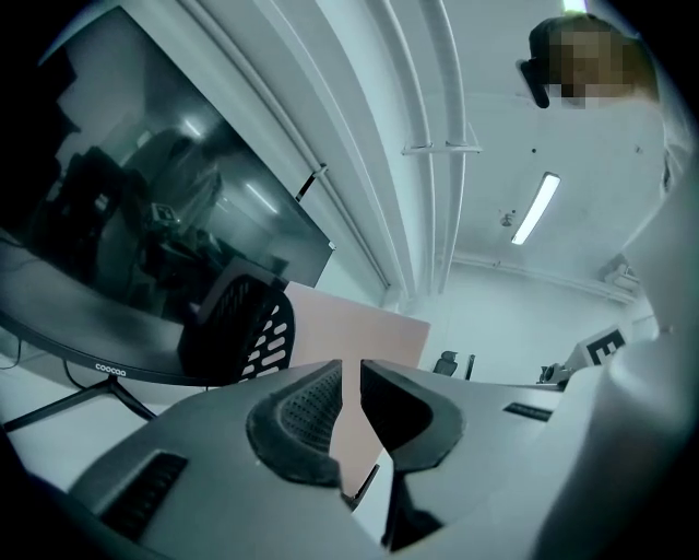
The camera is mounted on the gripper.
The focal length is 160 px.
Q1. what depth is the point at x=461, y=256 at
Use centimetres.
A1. ~270.8 centimetres.

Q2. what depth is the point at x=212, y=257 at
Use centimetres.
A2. ~18.0 centimetres.

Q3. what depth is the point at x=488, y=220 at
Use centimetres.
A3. ~215.0 centimetres.

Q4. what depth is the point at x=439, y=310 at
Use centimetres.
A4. ~275.3 centimetres.

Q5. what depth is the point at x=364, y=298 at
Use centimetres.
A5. ~168.6 centimetres.

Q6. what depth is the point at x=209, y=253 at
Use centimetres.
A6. ~17.5 centimetres.

